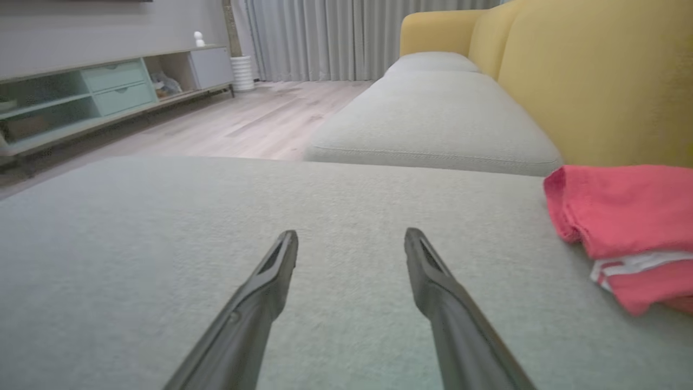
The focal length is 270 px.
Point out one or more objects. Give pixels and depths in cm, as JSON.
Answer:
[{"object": "low sideboard", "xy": [97, 92], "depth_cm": 161.3}, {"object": "garment", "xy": [622, 227], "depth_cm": 18.1}]

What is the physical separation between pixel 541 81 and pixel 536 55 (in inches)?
5.56

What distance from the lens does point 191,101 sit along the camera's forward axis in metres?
2.748

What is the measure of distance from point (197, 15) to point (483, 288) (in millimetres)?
3555

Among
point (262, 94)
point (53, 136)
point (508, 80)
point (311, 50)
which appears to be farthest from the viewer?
point (311, 50)

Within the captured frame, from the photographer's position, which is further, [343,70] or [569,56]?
[343,70]

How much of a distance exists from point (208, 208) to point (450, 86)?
0.895 meters

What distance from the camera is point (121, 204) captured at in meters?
0.315

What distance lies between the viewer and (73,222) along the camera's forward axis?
29.1 centimetres

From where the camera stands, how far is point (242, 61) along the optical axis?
2.894 m

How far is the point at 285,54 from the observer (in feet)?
11.315

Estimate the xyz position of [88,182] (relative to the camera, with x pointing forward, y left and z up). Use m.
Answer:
(0.392, 0.394, 0.052)

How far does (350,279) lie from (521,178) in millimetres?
292

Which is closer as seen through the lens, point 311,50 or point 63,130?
point 63,130

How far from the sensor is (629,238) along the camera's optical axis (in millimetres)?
170

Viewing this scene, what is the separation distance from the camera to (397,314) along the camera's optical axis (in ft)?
0.574

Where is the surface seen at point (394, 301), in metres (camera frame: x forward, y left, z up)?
(0.183, -0.033, -0.058)

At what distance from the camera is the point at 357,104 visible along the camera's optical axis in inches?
30.85
